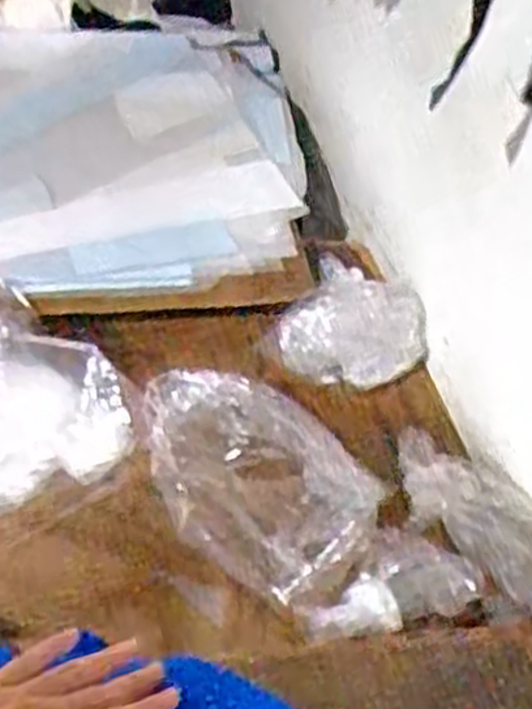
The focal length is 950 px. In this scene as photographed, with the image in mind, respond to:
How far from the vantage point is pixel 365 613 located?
2.262 ft

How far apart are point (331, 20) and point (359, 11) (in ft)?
0.247

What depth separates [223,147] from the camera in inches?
43.71

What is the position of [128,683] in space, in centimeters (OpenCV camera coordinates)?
(-8.1, 19.5, 60.0)

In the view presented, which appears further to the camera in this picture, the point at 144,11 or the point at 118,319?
the point at 144,11

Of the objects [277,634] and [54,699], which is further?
[277,634]

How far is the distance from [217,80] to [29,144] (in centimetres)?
32.5

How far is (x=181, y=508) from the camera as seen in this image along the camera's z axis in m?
0.753

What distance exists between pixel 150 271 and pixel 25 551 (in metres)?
0.301

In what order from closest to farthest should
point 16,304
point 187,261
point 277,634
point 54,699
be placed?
point 54,699, point 277,634, point 16,304, point 187,261

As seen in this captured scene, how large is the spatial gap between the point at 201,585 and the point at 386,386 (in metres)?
0.272

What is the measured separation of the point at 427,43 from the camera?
969 millimetres

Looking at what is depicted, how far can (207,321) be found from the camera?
0.919m

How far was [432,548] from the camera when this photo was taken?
74.4 cm

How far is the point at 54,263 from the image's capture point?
2.991 ft

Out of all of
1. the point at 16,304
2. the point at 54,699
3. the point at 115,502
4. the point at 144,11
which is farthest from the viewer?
the point at 144,11

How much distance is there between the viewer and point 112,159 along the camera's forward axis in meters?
1.038

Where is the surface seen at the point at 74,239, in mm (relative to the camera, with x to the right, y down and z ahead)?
(-189, -115, 950)

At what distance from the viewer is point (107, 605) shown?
28.24 inches

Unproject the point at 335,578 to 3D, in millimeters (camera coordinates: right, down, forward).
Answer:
(51, 161, 710)

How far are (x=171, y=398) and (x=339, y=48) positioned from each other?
1.815ft

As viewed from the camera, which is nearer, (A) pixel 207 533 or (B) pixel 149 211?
(A) pixel 207 533

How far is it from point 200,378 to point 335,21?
0.575 meters
